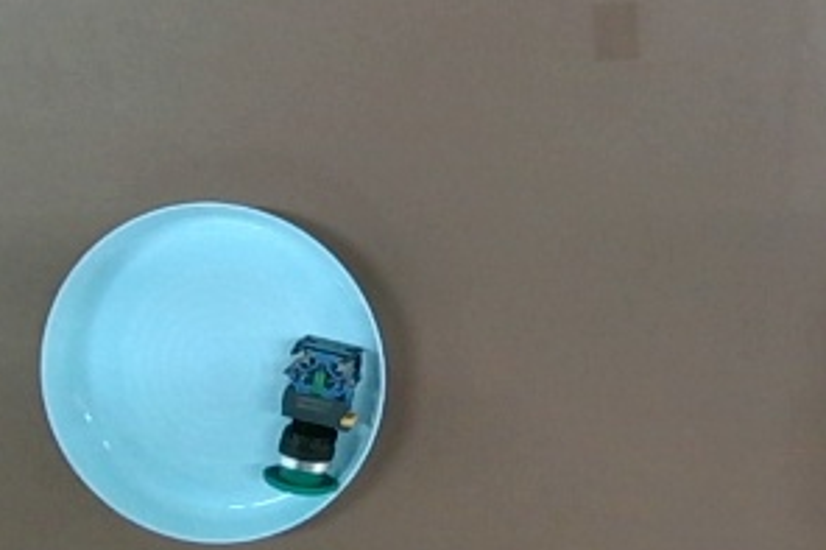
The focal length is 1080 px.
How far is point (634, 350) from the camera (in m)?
0.587
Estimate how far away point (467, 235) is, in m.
0.584
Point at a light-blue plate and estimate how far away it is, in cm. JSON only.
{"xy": [179, 319], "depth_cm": 58.7}
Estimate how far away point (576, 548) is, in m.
0.596
